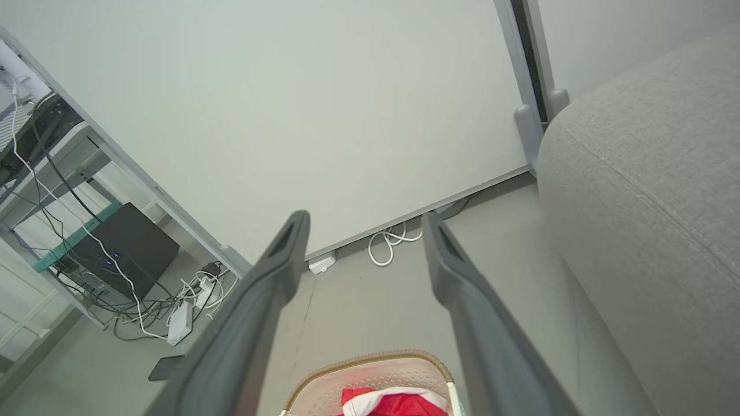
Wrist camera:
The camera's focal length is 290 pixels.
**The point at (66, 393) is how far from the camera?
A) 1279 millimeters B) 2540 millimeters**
A)

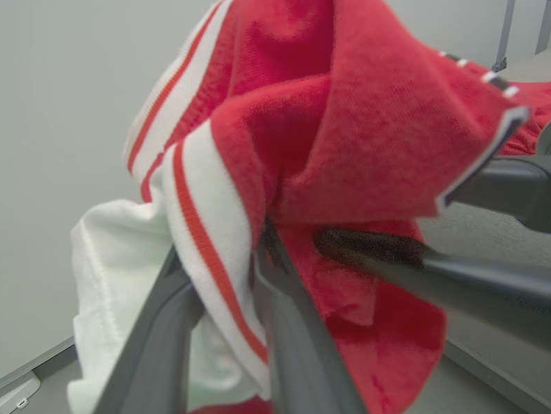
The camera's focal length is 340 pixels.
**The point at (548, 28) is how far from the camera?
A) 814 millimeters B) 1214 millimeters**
B)

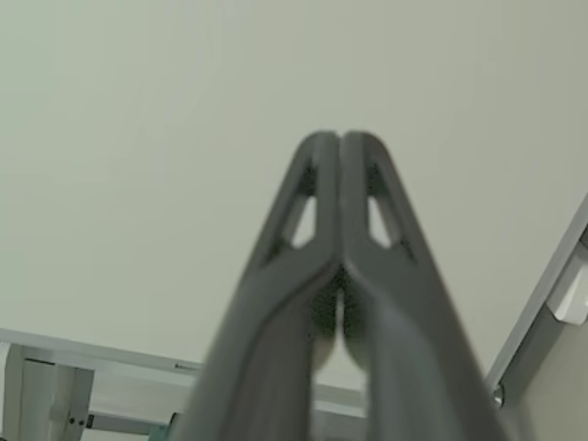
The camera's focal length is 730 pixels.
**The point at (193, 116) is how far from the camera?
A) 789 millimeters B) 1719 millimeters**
A)

